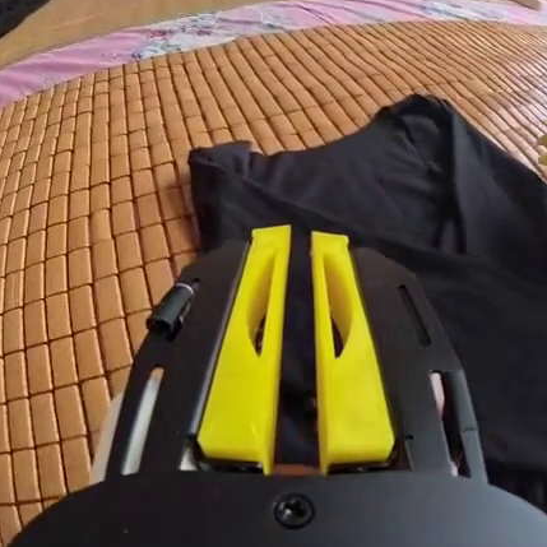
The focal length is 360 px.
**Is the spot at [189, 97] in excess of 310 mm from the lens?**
Yep.

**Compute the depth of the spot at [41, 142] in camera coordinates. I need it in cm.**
39.5 cm.

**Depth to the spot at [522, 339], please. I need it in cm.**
Close to 23.9 cm.

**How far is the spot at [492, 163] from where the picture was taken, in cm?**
Its depth is about 33.8 cm.

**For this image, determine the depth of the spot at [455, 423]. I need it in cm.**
The spot at [455, 423] sits about 6.5 cm away.

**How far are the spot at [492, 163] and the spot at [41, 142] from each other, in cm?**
55.5 cm or so.

